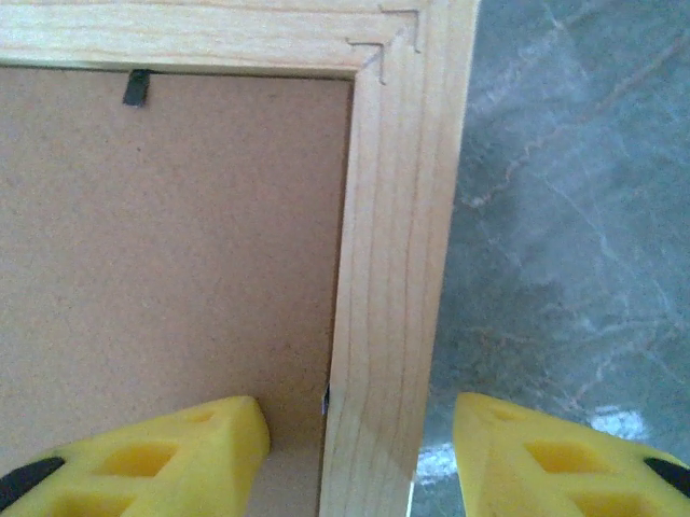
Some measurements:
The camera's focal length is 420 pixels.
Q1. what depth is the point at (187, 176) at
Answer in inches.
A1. Somewhere near 3.6 inches.

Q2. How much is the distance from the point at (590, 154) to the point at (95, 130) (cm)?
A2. Around 10.7 centimetres, point to point.

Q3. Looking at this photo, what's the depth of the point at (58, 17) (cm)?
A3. Close to 8.3 centimetres.

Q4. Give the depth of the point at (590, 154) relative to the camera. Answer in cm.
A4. Looks like 8.7 centimetres.

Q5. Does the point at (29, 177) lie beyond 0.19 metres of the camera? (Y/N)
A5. N

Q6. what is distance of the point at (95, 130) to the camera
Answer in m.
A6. Estimated at 0.093 metres.

